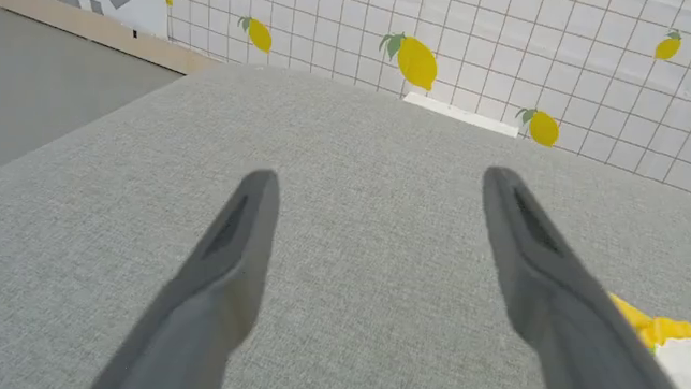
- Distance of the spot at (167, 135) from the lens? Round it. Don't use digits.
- Thirty-seven centimetres
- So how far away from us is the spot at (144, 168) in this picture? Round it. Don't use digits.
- Thirty-four centimetres
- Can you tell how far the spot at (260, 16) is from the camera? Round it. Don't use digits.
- One hundred three centimetres
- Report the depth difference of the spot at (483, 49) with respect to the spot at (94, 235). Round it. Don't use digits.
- Sixty-one centimetres
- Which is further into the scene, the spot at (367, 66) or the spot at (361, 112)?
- The spot at (367, 66)
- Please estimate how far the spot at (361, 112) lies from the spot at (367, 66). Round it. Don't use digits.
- Fifty-nine centimetres
